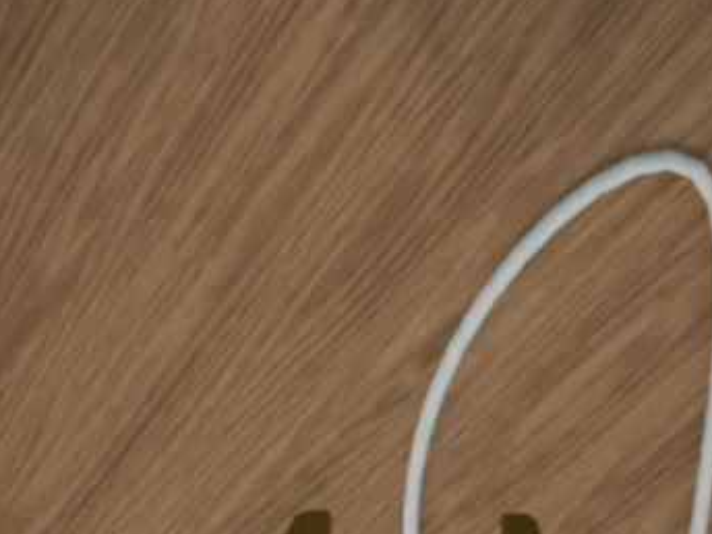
### Can you see whether pixel [617, 334] or pixel [133, 408] is farther from the camera?
Pixel [133, 408].

### Is pixel [11, 437] more than 0.1 m from where the picture was taken?
Yes.

### What's the distance from my viewpoint to pixel [183, 189] in metres?
Approximately 0.204 m.

### From the camera, how far is pixel [243, 303] in metres?
Approximately 0.215 m.

### How far into the scene is pixel [613, 458], counting from the camera in metres?
Approximately 0.216 m.

### Camera distance of pixel [470, 255] in metres?
Approximately 0.197 m.

